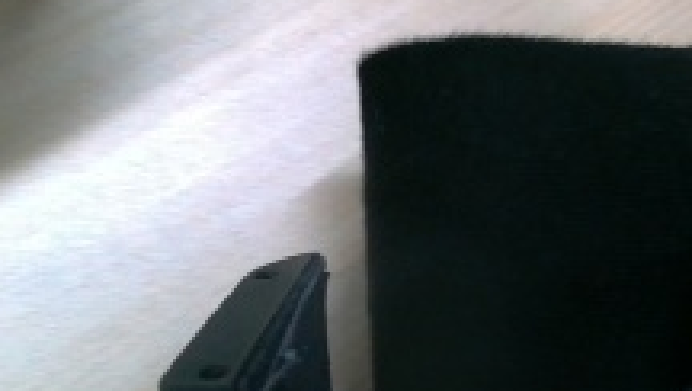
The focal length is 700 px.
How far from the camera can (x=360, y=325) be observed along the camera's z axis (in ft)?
0.42

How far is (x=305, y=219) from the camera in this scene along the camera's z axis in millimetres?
129

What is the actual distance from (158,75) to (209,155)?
16 mm

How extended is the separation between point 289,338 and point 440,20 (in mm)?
88

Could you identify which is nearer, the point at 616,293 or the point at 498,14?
the point at 616,293

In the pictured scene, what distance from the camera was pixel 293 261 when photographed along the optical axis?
9.6 centimetres

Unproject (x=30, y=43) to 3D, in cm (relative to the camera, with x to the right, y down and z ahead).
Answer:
(-5.1, -2.5, 12.5)

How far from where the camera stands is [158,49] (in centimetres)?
13.0

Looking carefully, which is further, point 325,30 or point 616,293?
point 325,30

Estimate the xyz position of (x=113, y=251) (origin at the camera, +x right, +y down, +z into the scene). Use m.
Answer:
(-0.038, 0.010, 0.120)

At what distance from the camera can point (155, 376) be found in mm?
117

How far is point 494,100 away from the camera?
3.29 inches

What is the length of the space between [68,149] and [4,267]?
2.1 centimetres

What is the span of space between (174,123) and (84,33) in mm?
21

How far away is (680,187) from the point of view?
8.6 centimetres

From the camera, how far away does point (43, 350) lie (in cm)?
11.4

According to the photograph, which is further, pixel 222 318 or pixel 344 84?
pixel 344 84

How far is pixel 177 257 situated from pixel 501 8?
86 millimetres

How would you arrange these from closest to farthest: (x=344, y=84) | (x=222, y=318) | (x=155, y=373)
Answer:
(x=222, y=318) < (x=155, y=373) < (x=344, y=84)

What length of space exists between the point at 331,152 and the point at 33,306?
56 millimetres

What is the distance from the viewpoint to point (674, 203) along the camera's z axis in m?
0.09

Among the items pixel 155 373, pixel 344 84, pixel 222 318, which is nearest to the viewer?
pixel 222 318

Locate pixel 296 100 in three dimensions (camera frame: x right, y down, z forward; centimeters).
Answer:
(-0.9, -1.7, 13.5)
